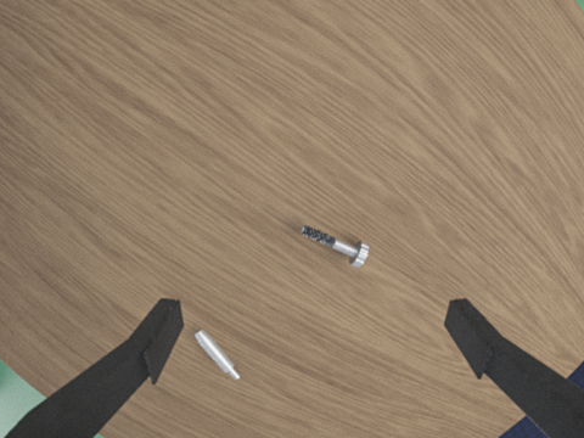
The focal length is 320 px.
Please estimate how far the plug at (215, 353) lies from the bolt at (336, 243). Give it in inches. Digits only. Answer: 4.3
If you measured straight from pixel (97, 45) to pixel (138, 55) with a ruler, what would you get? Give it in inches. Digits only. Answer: 1.2
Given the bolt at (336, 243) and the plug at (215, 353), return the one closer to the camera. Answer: bolt
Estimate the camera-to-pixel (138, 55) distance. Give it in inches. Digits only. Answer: 5.7
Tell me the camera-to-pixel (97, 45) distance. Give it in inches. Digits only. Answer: 5.6
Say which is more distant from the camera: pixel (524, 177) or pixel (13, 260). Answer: pixel (13, 260)
